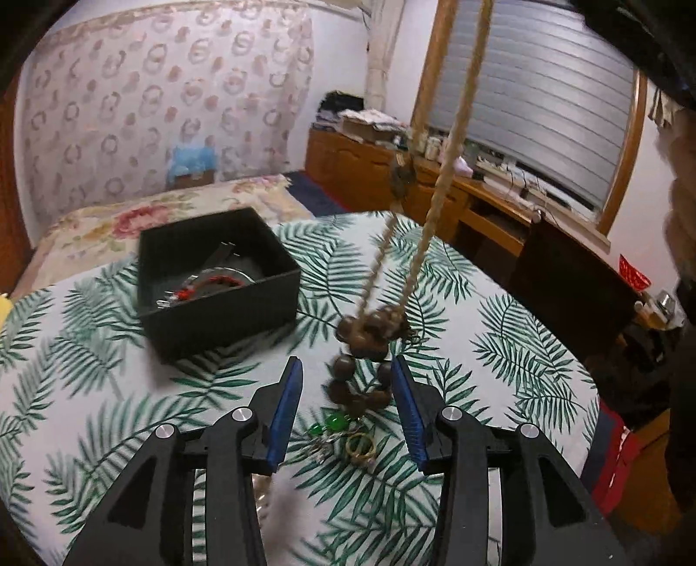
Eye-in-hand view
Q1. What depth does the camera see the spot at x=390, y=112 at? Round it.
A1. approx. 1.7 metres

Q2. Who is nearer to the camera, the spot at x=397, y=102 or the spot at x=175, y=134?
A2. the spot at x=175, y=134

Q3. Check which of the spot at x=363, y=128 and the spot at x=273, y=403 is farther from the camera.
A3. the spot at x=363, y=128

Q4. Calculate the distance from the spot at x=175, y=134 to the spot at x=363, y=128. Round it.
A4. approx. 1.3 metres

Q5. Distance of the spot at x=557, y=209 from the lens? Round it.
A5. approx. 1.1 metres

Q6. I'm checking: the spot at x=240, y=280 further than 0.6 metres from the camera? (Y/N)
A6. N

